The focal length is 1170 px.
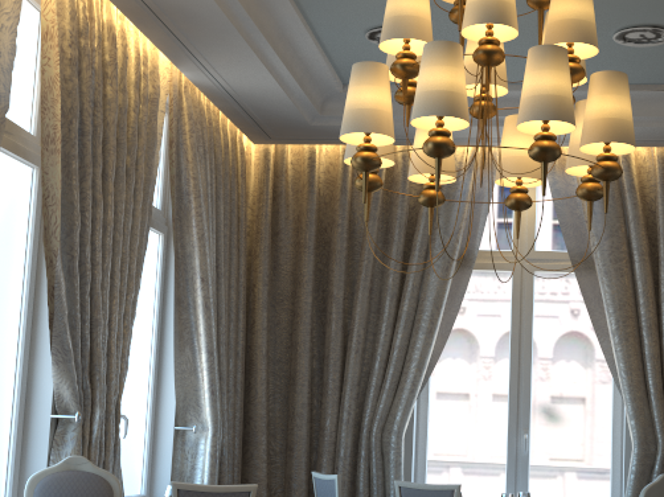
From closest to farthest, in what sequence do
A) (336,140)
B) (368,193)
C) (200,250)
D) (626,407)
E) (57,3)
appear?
(368,193)
(57,3)
(200,250)
(626,407)
(336,140)

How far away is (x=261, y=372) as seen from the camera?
1061 centimetres

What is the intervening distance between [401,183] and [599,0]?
3.39 metres

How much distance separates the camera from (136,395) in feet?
31.7

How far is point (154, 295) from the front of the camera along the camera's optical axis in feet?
31.8

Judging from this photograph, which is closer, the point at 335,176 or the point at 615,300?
the point at 615,300

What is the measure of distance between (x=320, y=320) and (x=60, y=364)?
4057 mm

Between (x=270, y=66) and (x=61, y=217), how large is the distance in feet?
7.64

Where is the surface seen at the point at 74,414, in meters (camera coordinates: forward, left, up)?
(7.30, 1.59, -1.03)

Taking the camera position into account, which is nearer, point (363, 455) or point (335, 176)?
point (363, 455)

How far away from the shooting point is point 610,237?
404 inches

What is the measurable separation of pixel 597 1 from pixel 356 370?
4123 millimetres

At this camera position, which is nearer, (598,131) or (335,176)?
(598,131)

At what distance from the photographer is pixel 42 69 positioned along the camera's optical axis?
22.9 ft

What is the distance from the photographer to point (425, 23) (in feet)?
18.0

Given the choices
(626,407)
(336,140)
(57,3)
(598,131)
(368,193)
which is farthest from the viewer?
(336,140)

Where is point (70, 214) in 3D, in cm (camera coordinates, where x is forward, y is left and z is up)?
(715, 157, 20)

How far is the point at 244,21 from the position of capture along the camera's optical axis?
7921mm

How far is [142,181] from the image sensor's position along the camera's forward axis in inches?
321

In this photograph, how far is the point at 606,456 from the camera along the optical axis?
16.6 m

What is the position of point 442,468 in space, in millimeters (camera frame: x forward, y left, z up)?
(16999, -1613, -3215)

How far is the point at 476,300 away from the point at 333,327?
7.06m

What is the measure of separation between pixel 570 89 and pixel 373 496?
5913mm
